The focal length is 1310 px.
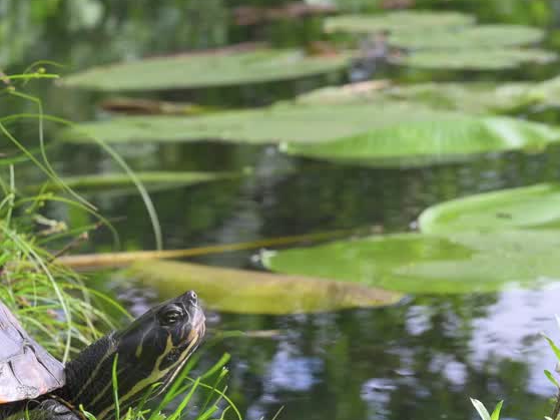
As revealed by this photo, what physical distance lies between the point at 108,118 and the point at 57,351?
1944 mm

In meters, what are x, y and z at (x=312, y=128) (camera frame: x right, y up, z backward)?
(0.09, 0.23, -3.67)

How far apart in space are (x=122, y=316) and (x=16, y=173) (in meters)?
1.20

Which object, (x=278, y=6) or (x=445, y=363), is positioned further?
(x=278, y=6)

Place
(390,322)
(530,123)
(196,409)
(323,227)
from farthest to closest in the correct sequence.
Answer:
1. (530,123)
2. (323,227)
3. (390,322)
4. (196,409)

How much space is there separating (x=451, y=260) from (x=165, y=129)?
1331 millimetres

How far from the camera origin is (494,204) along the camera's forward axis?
117 inches

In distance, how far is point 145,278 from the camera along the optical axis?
2.63 metres

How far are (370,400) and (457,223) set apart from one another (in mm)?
861

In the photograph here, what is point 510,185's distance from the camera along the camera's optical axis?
3.26m

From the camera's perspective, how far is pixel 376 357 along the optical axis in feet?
7.36

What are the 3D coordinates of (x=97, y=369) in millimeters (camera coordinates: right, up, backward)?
(-235, -206, -1675)

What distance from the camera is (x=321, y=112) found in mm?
3881

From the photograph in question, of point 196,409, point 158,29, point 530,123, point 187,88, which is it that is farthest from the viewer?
point 158,29

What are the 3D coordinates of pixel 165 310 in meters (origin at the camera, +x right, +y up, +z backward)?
(-0.14, -0.13, -1.64)

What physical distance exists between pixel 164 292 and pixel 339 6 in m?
3.78

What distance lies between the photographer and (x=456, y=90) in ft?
13.7

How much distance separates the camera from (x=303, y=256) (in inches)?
107

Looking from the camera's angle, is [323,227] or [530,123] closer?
[323,227]

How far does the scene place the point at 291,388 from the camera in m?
2.12

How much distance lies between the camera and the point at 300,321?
2.42 m

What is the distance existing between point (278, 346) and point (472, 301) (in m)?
0.42

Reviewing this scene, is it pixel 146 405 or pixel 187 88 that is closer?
pixel 146 405
